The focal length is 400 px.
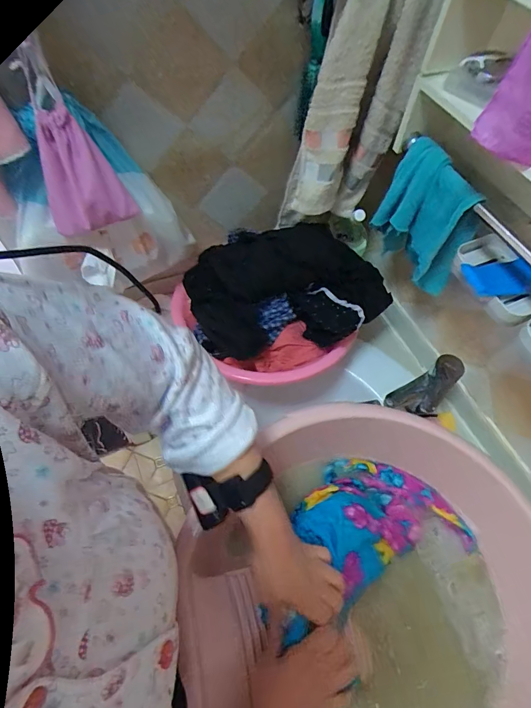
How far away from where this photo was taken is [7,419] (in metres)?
0.213

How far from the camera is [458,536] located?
57.3 centimetres

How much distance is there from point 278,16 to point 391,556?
73.5 centimetres

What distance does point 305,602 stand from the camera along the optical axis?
41.7 cm

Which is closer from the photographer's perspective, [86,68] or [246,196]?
[86,68]

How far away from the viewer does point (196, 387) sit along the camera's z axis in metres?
0.371

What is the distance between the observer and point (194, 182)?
0.716m

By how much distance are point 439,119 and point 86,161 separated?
1.519ft

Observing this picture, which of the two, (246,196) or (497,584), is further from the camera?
(246,196)

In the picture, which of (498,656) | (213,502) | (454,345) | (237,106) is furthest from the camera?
(454,345)

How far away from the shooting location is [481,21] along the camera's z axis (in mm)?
451

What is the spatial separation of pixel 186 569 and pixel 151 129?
0.620 m

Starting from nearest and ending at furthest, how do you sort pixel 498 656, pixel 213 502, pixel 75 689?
pixel 75 689 < pixel 213 502 < pixel 498 656

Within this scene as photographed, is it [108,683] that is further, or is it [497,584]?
[497,584]

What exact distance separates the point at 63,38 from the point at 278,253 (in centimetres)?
38.3

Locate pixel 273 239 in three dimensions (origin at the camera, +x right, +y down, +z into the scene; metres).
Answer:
(0.014, -0.191, 0.671)

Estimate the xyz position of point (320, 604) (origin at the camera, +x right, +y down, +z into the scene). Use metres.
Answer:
(0.058, 0.267, 0.427)

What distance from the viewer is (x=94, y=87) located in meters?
0.560

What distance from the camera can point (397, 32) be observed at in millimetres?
464

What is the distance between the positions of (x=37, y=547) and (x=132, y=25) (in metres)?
0.478

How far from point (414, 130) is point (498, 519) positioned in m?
0.552

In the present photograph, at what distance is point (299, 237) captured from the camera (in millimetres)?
677

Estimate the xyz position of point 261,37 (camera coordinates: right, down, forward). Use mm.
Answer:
(-6, -418, 529)
